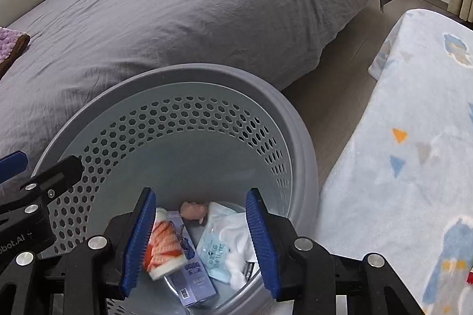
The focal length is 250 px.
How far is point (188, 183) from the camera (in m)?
0.38
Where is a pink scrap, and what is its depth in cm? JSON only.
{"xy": [195, 211], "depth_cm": 39.6}
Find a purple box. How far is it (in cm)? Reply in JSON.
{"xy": [195, 280], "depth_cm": 31.3}
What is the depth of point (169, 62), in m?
0.35
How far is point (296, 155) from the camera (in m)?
0.15
